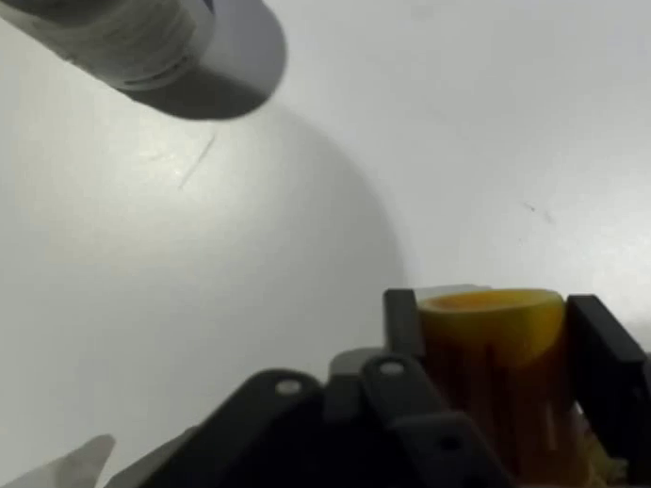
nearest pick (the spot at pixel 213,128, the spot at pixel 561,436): The spot at pixel 561,436
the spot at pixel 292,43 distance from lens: 8 inches
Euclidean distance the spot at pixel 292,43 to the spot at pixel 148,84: 2 inches
